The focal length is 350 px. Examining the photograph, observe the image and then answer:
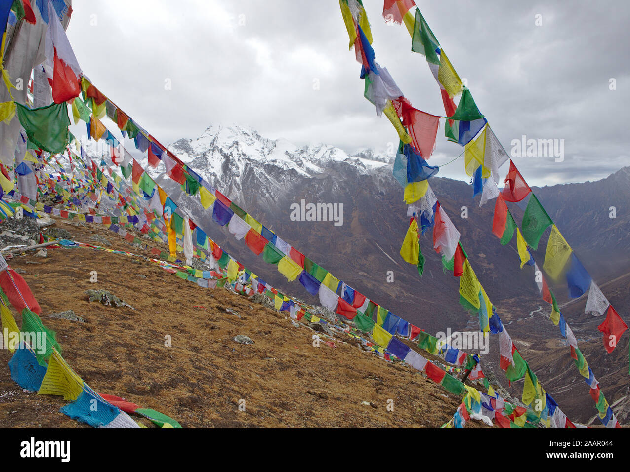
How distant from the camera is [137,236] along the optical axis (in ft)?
61.3

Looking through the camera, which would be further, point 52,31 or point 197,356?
point 197,356

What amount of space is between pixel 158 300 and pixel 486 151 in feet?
27.8

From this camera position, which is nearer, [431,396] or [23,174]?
[431,396]

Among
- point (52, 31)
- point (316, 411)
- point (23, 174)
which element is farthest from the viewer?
point (23, 174)

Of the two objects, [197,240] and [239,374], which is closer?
[239,374]

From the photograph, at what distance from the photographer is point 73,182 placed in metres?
22.5

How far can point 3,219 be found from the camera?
965 centimetres

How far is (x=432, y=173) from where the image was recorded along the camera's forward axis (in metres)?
4.80

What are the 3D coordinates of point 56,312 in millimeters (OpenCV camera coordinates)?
(-4587, 1356, 6172)

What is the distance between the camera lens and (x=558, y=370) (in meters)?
65.9

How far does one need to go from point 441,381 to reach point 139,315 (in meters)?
6.80

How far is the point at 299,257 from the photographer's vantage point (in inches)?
332

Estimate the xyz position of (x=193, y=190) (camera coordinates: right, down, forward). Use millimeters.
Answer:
(-2726, -1028, 7815)

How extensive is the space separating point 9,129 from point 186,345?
4.57 metres

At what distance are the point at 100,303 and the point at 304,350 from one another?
484 centimetres

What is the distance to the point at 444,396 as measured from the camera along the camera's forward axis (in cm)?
832

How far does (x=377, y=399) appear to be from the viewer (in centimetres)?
707

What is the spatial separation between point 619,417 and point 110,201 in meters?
63.9

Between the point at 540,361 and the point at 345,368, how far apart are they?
82.8m

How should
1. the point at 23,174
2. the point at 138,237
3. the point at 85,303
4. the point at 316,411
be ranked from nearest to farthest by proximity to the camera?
the point at 316,411 < the point at 85,303 < the point at 23,174 < the point at 138,237

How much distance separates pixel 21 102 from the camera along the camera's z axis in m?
4.67

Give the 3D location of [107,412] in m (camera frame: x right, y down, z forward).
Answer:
(-1.96, 1.67, 3.28)
